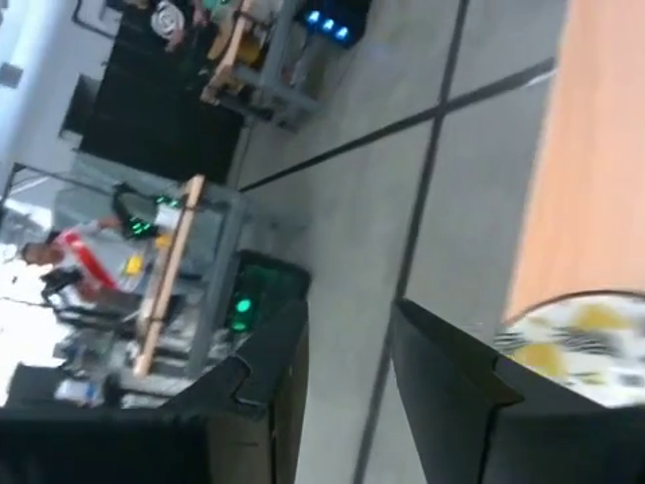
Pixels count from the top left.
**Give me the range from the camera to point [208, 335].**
Approximately 10.2 feet

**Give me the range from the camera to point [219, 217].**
Approximately 11.3 feet

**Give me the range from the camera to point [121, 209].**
Approximately 10.9 feet

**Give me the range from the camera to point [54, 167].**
Approximately 11.9 feet

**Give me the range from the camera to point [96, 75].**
Approximately 12.6 feet

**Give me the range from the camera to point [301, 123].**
Approximately 13.0 feet

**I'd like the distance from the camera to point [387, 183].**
Approximately 7.8 feet

